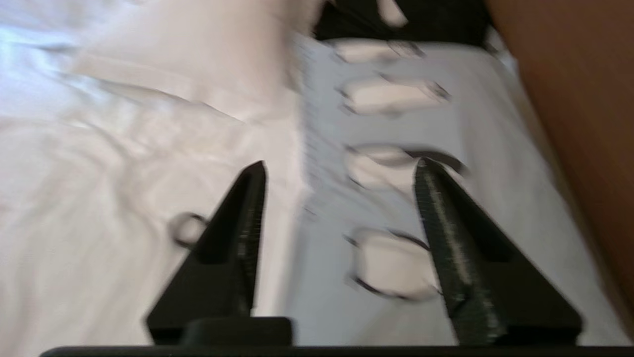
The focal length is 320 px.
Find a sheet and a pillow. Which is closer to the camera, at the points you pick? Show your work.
Sheet: pixel (115, 162), depth ≈ 57.6 cm
Pillow: pixel (196, 50), depth ≈ 63.7 cm
Comparison: 57.6 < 63.7
Closer: sheet
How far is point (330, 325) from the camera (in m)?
0.275
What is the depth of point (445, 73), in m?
0.421
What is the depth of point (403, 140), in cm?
35.8
